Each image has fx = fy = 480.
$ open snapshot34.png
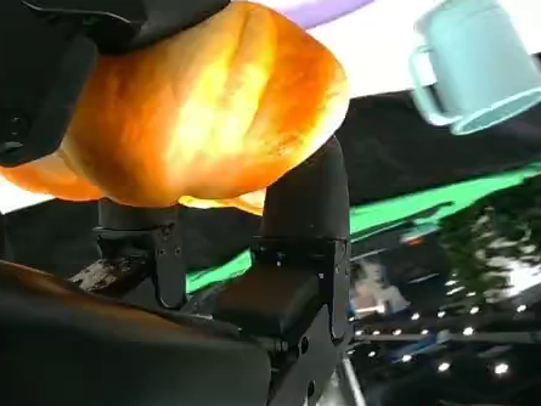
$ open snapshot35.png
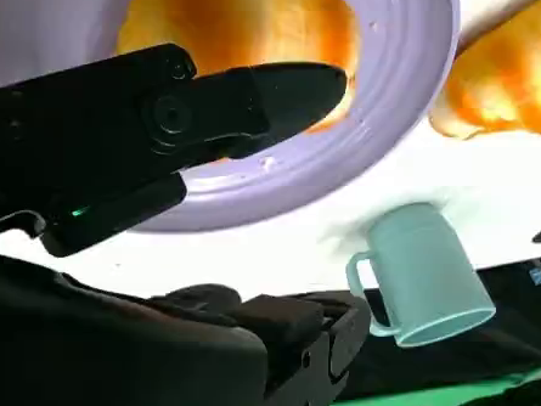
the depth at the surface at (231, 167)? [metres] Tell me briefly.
0.3 m from the camera.

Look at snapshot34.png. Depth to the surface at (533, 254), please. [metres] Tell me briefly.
The camera is 4.0 m from the surface at (533, 254).

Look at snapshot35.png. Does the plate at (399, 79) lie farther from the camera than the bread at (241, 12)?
Yes.

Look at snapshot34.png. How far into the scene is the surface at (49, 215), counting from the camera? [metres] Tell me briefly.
Estimated at 0.7 m.

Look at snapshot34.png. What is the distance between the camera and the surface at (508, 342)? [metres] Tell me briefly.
Roughly 4.3 m from the viewpoint.

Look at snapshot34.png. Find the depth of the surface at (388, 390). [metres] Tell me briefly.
Its depth is about 4.8 m.

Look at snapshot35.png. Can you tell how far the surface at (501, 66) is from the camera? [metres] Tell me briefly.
0.2 m.

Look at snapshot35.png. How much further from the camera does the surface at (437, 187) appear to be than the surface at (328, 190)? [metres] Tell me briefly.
About 0.1 m further away.

